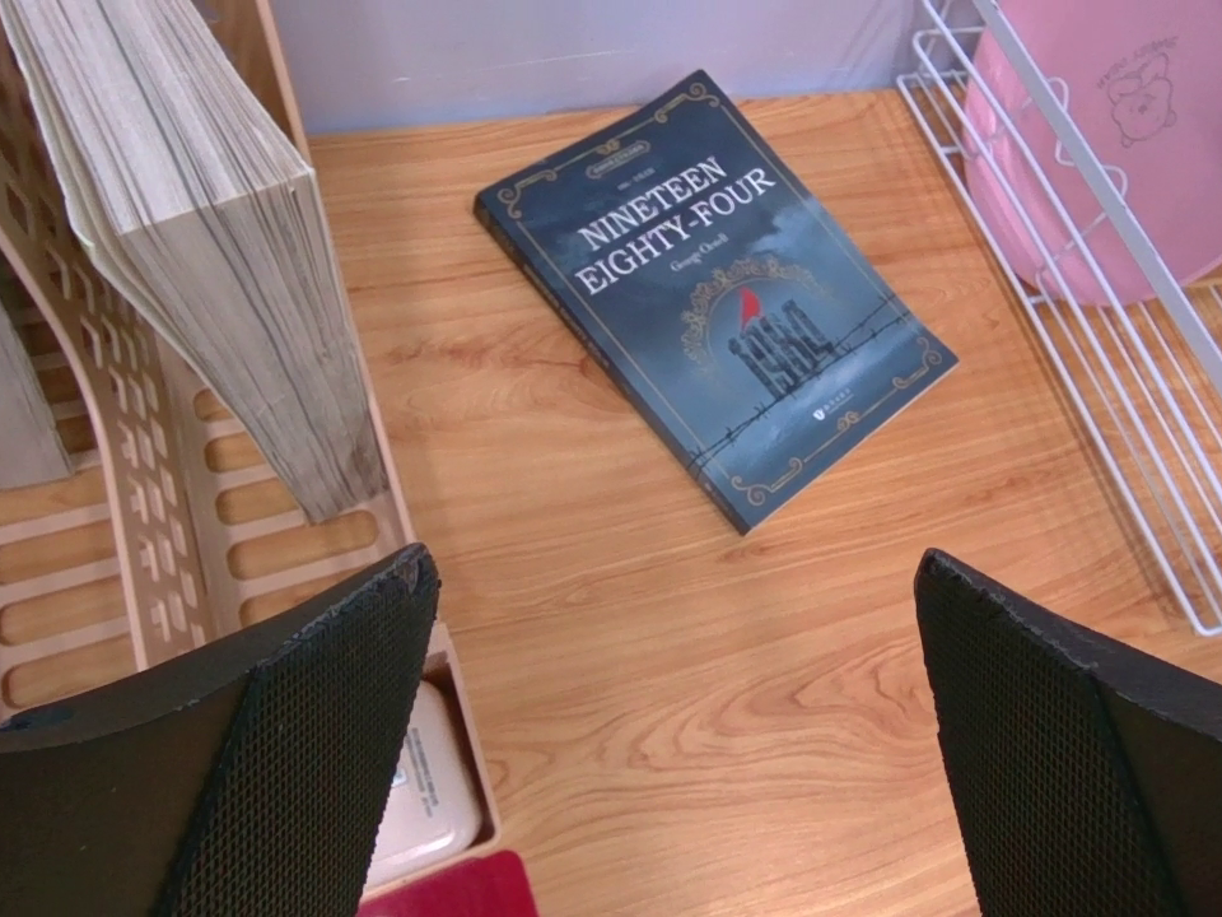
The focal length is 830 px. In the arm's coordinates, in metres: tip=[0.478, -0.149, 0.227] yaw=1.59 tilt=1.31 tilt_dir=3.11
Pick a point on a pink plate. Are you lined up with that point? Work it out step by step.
Pink plate: pixel (1194, 112)
Where the gripper would land, going straight down: (575, 725)
Offset right in the image ~ 0.265 m
Offset up in the image ~ 0.270 m
Image right, in the arm's axes = (cos(yaw), sin(yaw)) = (cos(1.59), sin(1.59)) = (-0.019, 1.000)
Image up, in the arm's axes = (-sin(yaw), cos(yaw)) = (-1.000, -0.019)
Move = offset right * image right + offset up * image up = 0.265 * (-0.019, 1.000) + 0.270 * (-1.000, -0.019) = (-0.275, 0.260) m
New position = tip + move = (0.478, -0.149) + (-0.275, 0.260) = (0.203, 0.111) m
Distance to move = sqrt((-0.275)**2 + 0.260**2) = 0.378 m
Lined up (within 0.02 m)? 0.378 >= 0.02, so no
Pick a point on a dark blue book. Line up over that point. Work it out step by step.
Dark blue book: pixel (708, 282)
Where the gripper would land, going straight down: (575, 725)
Offset right in the image ~ 0.051 m
Offset up in the image ~ 0.209 m
Image right, in the arm's axes = (cos(yaw), sin(yaw)) = (cos(1.59), sin(1.59)) = (-0.019, 1.000)
Image up, in the arm's axes = (-sin(yaw), cos(yaw)) = (-1.000, -0.019)
Move = offset right * image right + offset up * image up = 0.051 * (-0.019, 1.000) + 0.209 * (-1.000, -0.019) = (-0.210, 0.047) m
New position = tip + move = (0.478, -0.149) + (-0.210, 0.047) = (0.268, -0.102) m
Distance to move = sqrt((-0.210)**2 + 0.047**2) = 0.215 m
Lined up to begin with (within 0.02 m)? 0.215 >= 0.02, so no
